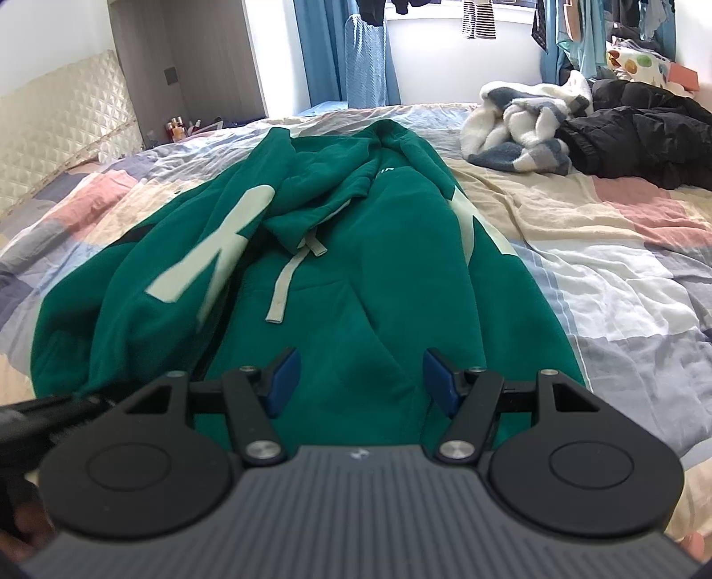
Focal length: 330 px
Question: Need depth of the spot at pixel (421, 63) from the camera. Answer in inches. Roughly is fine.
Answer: 77in

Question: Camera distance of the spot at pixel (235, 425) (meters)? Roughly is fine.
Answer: 0.06m

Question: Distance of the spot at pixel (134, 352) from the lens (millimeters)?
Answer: 212mm

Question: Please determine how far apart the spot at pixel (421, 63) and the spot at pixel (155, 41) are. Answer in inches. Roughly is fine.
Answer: 69in

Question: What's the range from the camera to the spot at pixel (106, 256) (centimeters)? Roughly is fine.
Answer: 29cm

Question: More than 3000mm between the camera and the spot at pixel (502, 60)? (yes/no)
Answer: no

